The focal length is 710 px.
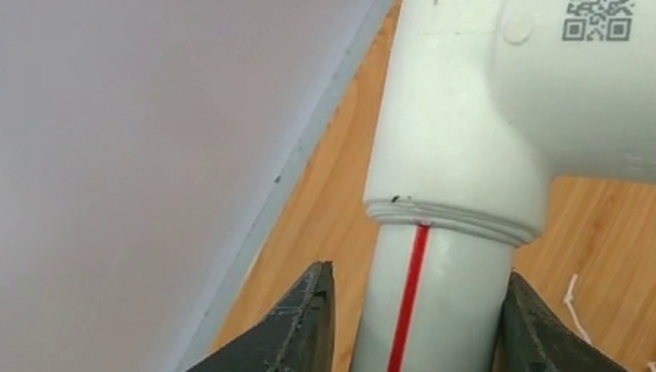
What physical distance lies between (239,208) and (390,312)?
54.4cm

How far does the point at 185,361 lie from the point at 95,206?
0.194m

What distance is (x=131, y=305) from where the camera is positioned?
61.0 centimetres

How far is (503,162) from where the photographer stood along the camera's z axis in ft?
0.373

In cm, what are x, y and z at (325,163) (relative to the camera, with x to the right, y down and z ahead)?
(0.0, -1.9, 63.1)

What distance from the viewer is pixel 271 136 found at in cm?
64.7

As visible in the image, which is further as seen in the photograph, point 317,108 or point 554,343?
point 317,108

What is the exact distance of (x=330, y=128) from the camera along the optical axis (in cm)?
63.8

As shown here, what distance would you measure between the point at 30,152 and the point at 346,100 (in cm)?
26.1

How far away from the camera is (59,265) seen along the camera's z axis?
0.548m

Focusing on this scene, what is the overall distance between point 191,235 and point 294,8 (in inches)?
8.36

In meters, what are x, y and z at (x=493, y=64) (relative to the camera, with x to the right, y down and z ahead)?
(0.027, -0.020, 0.114)

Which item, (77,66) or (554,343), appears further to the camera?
(77,66)

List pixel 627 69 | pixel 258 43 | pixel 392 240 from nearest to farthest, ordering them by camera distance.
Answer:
pixel 627 69 < pixel 392 240 < pixel 258 43

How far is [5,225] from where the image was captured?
50.5 centimetres

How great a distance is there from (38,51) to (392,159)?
16.16 inches

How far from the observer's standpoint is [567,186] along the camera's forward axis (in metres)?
0.502

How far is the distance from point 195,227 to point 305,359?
540mm

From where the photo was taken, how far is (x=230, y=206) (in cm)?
64.6

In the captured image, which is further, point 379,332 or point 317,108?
point 317,108

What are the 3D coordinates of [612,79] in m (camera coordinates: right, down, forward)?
(0.042, -0.016, 0.101)

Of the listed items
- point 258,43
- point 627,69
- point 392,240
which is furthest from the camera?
point 258,43

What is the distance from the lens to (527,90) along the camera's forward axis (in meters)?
0.110
